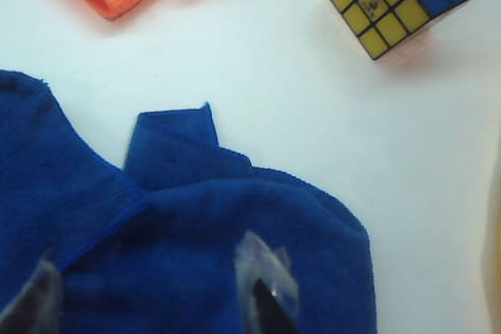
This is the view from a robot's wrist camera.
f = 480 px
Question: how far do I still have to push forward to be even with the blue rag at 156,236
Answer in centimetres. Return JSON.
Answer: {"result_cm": 10}

